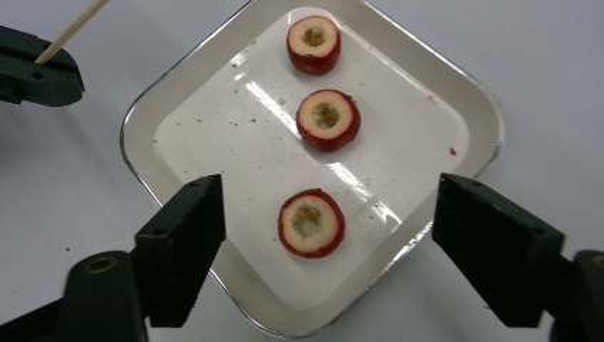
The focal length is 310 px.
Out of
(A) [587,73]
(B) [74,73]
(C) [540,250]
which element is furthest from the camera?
(A) [587,73]

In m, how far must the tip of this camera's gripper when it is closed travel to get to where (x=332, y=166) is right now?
0.049

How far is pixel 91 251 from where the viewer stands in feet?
0.549

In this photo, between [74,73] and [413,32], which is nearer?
[74,73]

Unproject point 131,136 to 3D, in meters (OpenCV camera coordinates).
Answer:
(-0.091, -0.019, 0.165)

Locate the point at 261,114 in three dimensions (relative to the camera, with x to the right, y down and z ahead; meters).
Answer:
(-0.022, -0.031, 0.173)

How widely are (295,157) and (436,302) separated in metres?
0.096

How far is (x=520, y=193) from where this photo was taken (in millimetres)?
148

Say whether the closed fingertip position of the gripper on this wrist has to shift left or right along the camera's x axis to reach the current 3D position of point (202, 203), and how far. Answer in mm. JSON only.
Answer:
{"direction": "left", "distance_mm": 35}

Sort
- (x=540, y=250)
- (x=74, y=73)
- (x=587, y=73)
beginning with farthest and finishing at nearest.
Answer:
(x=587, y=73), (x=74, y=73), (x=540, y=250)

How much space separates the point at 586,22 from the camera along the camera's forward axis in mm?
166

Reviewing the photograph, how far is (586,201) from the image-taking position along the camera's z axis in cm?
14.3

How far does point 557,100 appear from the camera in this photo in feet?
0.515

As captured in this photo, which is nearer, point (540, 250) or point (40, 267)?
point (540, 250)

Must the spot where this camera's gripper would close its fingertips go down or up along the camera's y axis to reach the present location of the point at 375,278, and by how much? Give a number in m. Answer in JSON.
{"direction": "down", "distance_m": 0.038}

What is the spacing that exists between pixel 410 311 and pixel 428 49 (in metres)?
0.125

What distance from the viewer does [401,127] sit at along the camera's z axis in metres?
0.161

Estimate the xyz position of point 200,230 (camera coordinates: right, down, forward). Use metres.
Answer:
(-0.027, 0.016, 0.081)

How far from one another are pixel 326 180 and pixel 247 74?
79mm

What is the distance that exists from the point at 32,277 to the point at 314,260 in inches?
6.08

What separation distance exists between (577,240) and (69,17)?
329mm

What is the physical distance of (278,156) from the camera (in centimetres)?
16.5

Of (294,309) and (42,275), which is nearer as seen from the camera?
(294,309)

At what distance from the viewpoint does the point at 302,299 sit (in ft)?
0.475

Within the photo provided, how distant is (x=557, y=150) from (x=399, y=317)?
11.2 centimetres

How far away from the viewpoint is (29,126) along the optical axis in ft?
0.638

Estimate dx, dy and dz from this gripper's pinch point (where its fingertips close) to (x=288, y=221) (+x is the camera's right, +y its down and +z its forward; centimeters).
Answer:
(-1.4, 1.6, 2.3)
